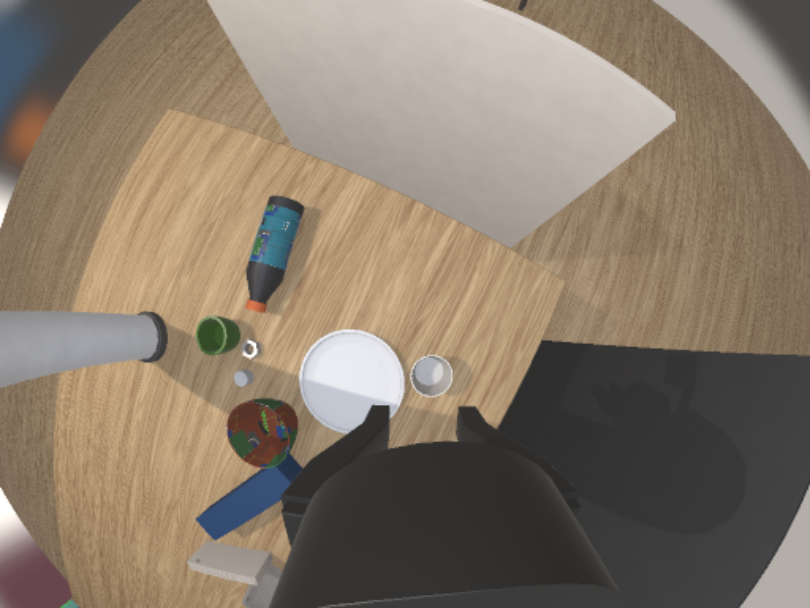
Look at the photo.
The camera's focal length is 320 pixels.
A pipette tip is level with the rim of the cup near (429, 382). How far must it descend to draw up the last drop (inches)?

1.7 inches

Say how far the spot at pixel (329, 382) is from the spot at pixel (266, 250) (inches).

8.0 inches

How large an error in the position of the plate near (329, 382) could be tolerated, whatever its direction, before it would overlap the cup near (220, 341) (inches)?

4.3 inches

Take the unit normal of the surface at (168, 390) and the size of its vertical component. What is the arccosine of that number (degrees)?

0°

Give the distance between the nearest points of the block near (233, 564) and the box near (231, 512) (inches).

2.0 inches

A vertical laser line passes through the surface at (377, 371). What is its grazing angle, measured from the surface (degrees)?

90°

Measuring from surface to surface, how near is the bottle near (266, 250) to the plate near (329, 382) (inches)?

3.2 inches

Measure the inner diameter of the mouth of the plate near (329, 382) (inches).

5.6 inches

